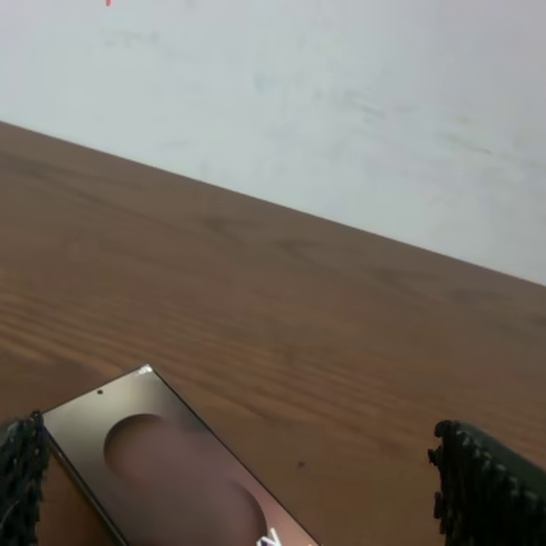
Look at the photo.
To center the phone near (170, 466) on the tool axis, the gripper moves 4.4 centimetres left and 13.6 centimetres down.
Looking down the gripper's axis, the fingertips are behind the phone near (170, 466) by 12.0 centimetres.
